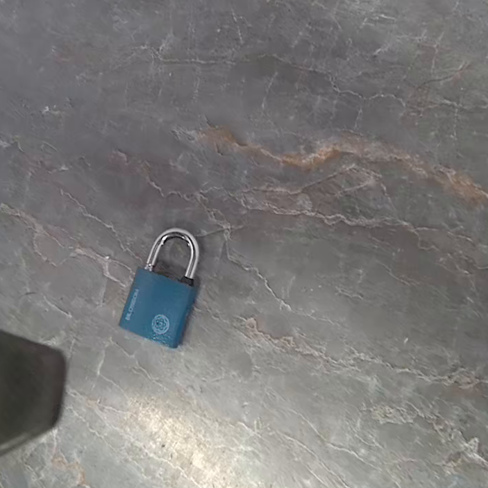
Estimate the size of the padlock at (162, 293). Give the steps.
Actual span ≈ 6.3 cm
Opposite edges: (147, 337), (185, 229)
Span in pixels = √((185 - 147)² + (337 - 229)²) = 114 px
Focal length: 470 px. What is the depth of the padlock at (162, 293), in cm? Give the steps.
Depth = focal length × actual span / span in pixels = 470 × 6.3 / 114 = 26.0 cm
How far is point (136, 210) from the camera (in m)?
0.291
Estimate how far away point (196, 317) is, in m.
0.272
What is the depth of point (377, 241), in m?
0.251
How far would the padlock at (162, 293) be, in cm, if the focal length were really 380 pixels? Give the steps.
Depth = focal length × actual span / span in pixels = 380 × 6.3 / 114 = 21.0 cm
